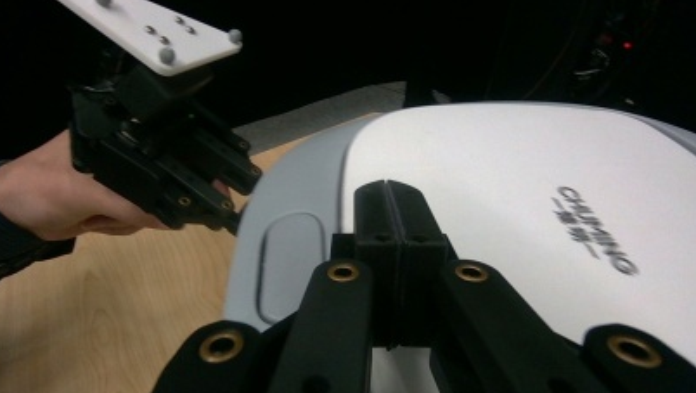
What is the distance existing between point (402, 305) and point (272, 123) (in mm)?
1572

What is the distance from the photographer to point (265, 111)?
154.6cm

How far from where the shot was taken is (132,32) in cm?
16.5

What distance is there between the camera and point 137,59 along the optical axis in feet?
0.59

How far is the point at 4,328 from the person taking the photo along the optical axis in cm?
36.8

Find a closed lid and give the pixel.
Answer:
[534,215]

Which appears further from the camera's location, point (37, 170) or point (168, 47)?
point (37, 170)

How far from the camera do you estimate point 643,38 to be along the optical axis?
151.8 centimetres

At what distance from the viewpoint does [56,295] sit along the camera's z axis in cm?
39.4

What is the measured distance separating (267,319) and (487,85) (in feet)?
4.98

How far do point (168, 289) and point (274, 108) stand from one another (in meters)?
1.25

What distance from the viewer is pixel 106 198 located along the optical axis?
0.710ft

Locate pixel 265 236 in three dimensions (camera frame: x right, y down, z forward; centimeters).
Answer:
(-2.8, 1.4, 12.8)

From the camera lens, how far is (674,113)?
1.34 meters

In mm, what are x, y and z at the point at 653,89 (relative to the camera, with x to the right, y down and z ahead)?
(1217, -428, 1490)

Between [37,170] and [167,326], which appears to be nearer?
[37,170]

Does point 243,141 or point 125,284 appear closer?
point 243,141
